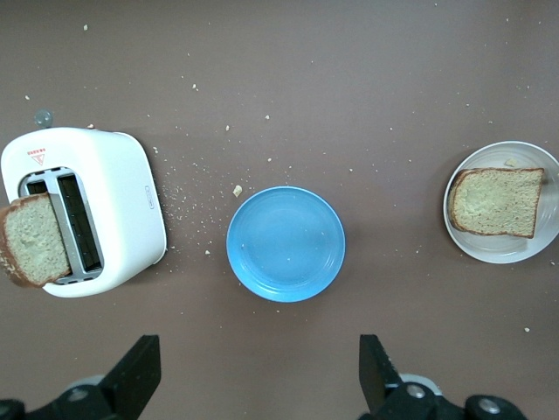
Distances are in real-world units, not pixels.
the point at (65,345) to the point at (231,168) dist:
467 mm.
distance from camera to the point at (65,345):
637 mm.
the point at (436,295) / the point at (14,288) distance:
769 mm.
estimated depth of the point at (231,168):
572 mm.
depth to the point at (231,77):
550 mm.
